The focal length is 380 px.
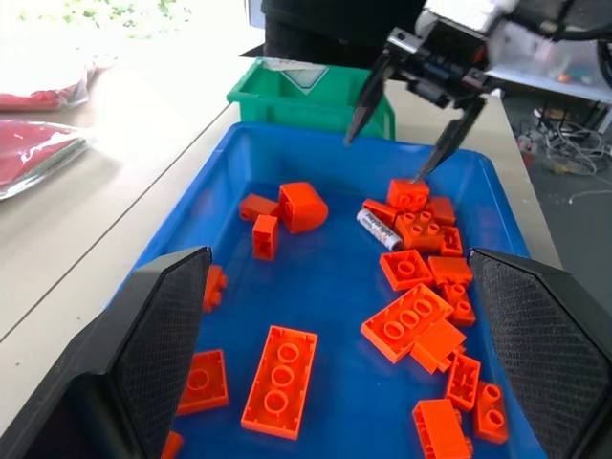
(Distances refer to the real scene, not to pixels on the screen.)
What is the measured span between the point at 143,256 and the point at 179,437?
98 mm

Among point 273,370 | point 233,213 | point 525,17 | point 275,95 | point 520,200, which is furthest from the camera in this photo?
point 275,95

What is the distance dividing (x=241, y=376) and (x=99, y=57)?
562 millimetres

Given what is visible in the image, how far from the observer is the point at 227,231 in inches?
12.27

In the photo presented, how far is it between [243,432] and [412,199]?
22.5 cm

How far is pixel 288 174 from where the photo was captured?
362mm

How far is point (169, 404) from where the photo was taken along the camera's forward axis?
72 mm

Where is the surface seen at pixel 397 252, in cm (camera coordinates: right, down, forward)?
(6.9, 1.6, 28.6)

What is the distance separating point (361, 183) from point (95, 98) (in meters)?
0.403

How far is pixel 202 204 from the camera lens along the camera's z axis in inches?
10.77

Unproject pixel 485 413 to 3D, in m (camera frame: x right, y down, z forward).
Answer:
(0.097, 0.098, 0.202)

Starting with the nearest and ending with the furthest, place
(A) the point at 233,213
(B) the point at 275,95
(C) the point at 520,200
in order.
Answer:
(A) the point at 233,213, (C) the point at 520,200, (B) the point at 275,95

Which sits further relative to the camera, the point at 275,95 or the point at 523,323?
the point at 275,95

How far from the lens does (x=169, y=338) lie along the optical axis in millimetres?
73

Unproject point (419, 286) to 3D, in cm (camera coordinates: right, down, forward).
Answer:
(7.9, 3.8, 26.2)

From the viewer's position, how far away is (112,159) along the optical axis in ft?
1.322

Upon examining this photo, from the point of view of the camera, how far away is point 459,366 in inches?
8.69

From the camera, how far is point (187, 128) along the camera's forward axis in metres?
0.462

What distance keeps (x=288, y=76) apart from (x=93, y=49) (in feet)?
1.017

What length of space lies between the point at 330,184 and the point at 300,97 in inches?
6.09

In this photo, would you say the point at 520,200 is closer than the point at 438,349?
No

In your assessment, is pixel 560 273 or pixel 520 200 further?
pixel 520 200

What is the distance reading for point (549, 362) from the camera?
0.224 ft
